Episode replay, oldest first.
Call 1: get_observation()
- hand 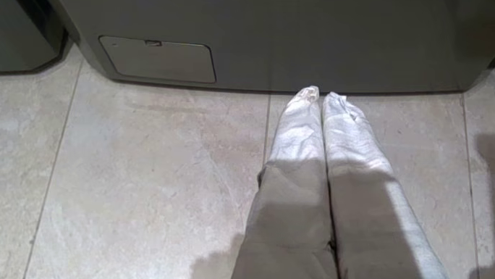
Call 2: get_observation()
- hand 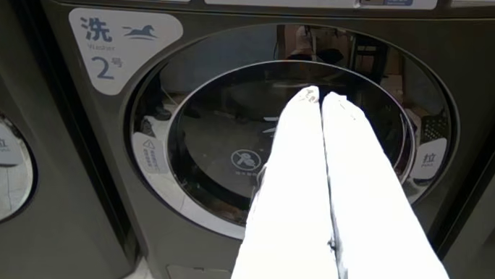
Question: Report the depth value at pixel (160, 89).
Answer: 711 mm

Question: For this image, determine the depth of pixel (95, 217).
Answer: 1049 mm

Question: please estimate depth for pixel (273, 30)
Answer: 610 mm

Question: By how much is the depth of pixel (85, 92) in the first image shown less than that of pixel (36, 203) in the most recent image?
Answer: 156 mm

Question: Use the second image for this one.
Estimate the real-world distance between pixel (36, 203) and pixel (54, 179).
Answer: 99 mm

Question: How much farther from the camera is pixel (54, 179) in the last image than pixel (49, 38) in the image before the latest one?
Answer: 135 mm

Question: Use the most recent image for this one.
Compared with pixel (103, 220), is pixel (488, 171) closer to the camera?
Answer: yes

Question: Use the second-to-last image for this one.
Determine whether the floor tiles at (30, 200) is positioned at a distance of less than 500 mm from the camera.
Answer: no

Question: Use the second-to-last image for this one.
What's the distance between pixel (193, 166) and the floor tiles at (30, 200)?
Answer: 257 mm

